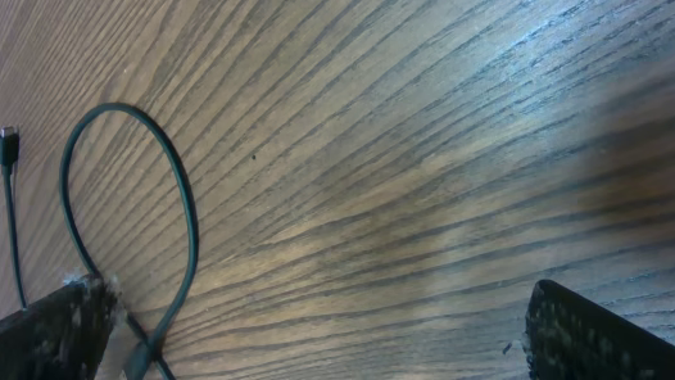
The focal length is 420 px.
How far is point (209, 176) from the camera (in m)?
0.20
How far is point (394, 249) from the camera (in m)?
0.15
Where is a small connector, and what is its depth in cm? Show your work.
Pixel: (7, 138)
Opposite edges: (8, 127), (8, 167)
Size in pixels = 167 - 127 = 40 px
Physical size ≈ 3.1 cm
Depth = focal length · physical size / size in pixels = 420 · 3.1 / 40 = 32.5 cm
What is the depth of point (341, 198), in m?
0.16
